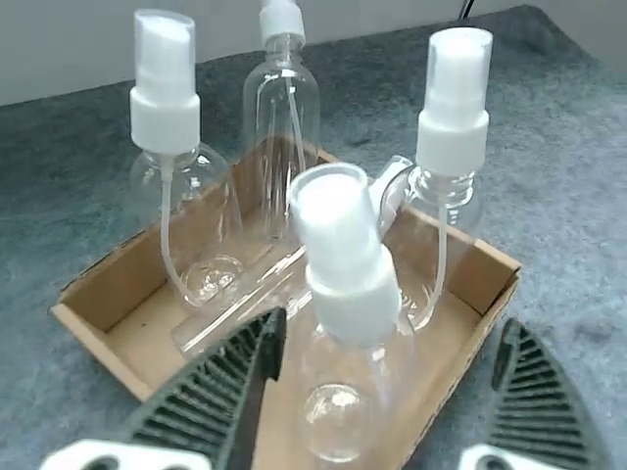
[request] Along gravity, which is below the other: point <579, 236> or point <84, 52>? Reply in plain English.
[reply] It's point <579, 236>.
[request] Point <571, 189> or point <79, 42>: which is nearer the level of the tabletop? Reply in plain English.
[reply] Point <571, 189> is lower.
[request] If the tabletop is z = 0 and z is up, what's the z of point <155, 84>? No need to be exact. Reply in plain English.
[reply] It's 5 inches up.
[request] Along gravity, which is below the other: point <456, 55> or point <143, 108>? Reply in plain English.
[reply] Point <143, 108> is lower.
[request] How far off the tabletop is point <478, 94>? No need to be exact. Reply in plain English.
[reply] Its height is 5 inches.
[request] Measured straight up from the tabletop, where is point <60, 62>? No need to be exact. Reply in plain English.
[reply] Its height is 1 inch.
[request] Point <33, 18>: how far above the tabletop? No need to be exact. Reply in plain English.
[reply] Its height is 2 inches.
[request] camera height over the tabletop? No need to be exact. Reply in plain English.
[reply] The camera is at 9 inches.
